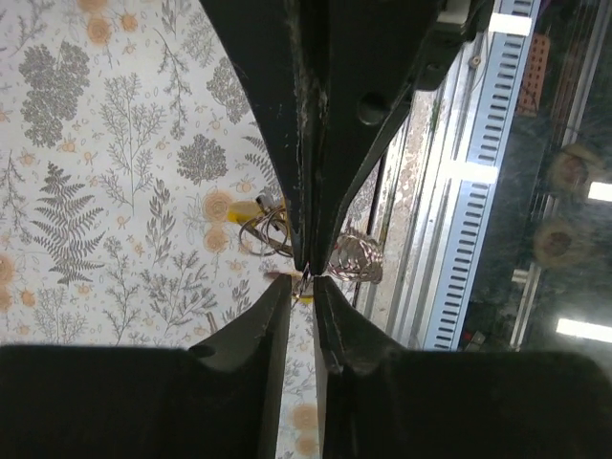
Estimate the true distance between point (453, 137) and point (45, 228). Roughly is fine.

Just about 52 cm.

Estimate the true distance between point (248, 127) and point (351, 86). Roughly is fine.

Just about 37 cm.

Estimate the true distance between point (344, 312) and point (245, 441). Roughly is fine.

Just about 5 cm.

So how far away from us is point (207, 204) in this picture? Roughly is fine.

The camera is 45 cm from point (207, 204).

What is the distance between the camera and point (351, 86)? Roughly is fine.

Around 9 cm.

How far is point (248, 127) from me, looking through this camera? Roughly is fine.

I'd estimate 44 cm.

